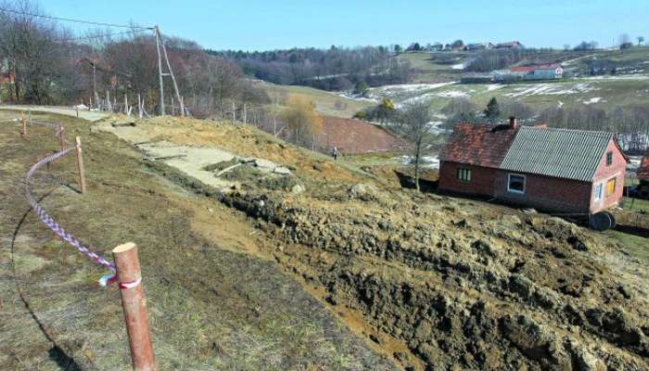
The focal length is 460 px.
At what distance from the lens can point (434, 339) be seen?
7656mm

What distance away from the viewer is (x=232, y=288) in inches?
281

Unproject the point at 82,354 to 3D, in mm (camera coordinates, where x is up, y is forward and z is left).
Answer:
(-1749, 4723, 2497)

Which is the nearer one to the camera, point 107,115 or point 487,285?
point 487,285

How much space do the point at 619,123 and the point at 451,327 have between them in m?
57.6

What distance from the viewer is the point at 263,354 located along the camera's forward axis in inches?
217

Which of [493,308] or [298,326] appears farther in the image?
[493,308]

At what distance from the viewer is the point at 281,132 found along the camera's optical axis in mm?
46844

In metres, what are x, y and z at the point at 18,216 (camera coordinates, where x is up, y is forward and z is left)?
(-0.56, 8.30, 5.57)

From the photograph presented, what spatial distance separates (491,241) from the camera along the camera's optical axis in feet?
35.4

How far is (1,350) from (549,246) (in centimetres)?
1183

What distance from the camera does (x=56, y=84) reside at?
123 feet

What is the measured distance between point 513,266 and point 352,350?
539 cm

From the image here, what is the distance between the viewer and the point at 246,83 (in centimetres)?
6350

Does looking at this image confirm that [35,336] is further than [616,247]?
No

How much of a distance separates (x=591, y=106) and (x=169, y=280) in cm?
8154

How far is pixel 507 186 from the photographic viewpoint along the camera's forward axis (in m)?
26.0

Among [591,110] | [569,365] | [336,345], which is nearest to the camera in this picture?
[336,345]

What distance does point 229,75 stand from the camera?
56.2 metres

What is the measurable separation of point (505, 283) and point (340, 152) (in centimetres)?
4032

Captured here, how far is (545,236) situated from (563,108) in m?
62.6

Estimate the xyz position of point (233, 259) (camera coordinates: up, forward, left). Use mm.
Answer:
(-1339, 8297, 1659)

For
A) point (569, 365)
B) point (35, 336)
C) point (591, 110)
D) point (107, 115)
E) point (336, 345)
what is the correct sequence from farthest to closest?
point (591, 110)
point (107, 115)
point (569, 365)
point (336, 345)
point (35, 336)
